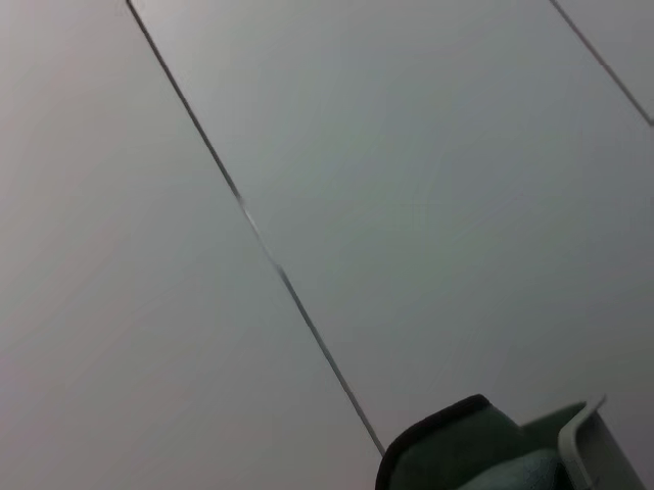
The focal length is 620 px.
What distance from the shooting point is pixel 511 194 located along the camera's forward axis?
0.55 meters

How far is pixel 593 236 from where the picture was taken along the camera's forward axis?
0.54 meters

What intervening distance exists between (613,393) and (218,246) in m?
0.34

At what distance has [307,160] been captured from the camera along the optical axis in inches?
20.98

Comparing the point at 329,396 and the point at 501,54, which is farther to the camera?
the point at 501,54

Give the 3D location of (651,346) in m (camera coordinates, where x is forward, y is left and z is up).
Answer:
(0.512, -0.270, -0.080)

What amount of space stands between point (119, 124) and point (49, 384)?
0.21 meters

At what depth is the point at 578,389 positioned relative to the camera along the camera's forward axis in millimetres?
495

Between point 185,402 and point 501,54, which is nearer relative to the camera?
point 185,402

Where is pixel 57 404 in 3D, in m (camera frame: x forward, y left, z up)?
(0.455, 0.190, -0.114)

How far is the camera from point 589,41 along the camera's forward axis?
613mm

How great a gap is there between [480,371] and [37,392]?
0.33 m

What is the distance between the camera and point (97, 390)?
1.512 ft

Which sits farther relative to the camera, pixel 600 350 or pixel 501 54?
pixel 501 54

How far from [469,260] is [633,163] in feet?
0.62

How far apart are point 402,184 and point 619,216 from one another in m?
0.19

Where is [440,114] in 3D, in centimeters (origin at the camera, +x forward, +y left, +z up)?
(56.3, -10.9, 12.1)

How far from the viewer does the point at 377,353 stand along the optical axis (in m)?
0.49

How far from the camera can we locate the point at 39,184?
499 millimetres

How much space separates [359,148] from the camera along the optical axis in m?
0.54

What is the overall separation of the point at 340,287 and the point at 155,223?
0.16 m
